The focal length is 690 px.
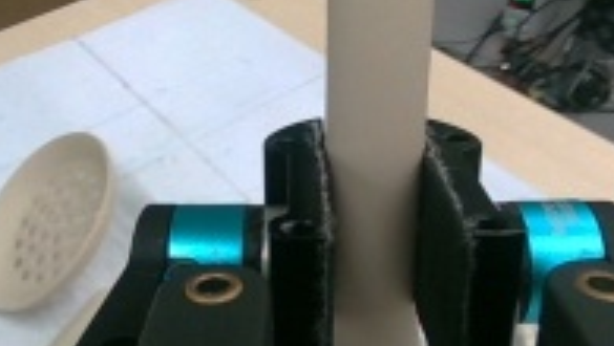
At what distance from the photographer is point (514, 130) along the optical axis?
0.450m

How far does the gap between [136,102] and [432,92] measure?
21.4cm

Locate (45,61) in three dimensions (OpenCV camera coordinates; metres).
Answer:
(-0.213, -0.091, 0.551)

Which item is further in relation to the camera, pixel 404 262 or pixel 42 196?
pixel 42 196

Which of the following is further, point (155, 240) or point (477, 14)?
point (477, 14)

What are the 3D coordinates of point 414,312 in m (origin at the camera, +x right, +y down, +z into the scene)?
(0.016, 0.021, 0.102)

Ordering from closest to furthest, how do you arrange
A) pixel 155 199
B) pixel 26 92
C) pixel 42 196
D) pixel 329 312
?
pixel 329 312 → pixel 42 196 → pixel 155 199 → pixel 26 92

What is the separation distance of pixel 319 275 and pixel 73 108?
17.95 inches

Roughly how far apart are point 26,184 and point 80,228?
0.197 feet

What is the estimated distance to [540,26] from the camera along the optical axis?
1.644 metres

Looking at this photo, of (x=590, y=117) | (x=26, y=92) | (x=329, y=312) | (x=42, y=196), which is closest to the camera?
(x=329, y=312)

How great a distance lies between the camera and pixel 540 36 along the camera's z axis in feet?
5.353

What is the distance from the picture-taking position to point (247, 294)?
0.067m

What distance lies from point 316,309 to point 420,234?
0.077ft

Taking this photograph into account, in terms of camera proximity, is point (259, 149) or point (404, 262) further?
point (259, 149)

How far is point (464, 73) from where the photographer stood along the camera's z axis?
1.671 ft

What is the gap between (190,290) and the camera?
6.7 cm

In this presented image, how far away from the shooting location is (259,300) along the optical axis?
6.6cm

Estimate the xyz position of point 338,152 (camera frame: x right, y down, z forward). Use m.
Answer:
(0.004, -0.003, 0.095)

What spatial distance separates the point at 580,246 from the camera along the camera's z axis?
8.1cm

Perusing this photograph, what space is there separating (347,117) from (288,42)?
46.0 cm

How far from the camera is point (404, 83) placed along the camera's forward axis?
0.091 m
